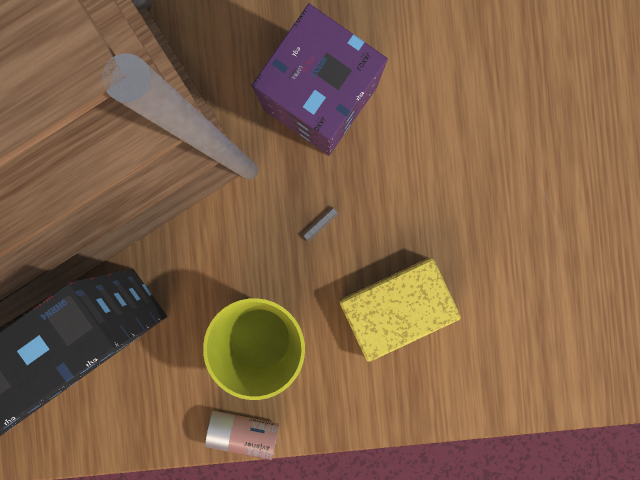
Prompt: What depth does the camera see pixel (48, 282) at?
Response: About 102 centimetres.

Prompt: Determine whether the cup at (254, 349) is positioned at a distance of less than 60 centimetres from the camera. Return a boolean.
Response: false

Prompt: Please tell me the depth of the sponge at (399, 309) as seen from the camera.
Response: It's about 100 centimetres away.

